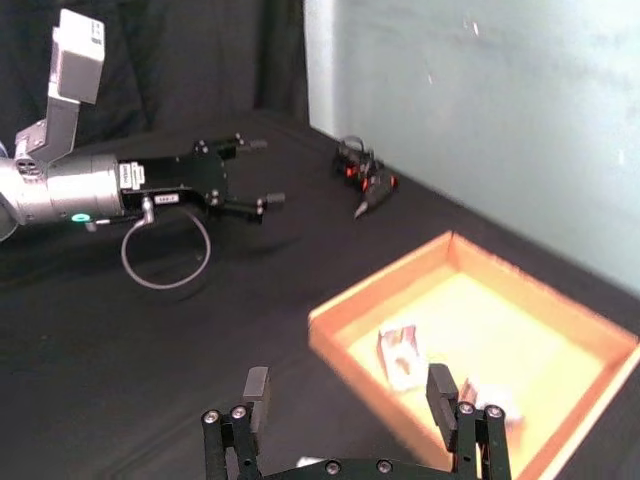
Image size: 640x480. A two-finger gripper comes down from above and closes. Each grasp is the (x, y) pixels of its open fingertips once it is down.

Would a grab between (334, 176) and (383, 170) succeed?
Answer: Yes

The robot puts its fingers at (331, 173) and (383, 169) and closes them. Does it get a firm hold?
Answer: Yes

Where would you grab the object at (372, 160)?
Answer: [[340, 178], [396, 175]]

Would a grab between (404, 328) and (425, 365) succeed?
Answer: Yes

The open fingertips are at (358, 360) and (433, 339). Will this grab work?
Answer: Yes

